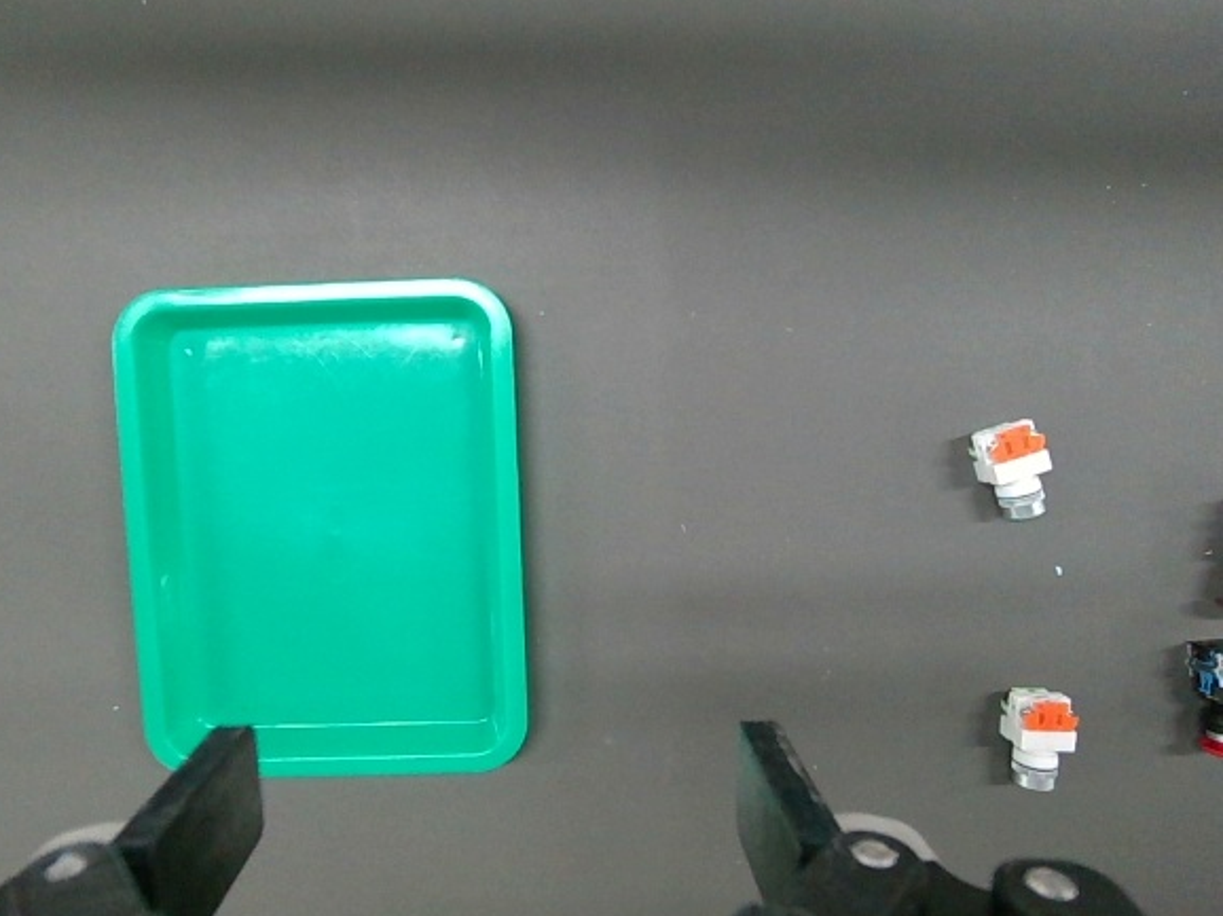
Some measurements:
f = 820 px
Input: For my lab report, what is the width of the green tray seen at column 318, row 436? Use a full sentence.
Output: The width across the green tray seen at column 318, row 436 works out to 10.4 in.
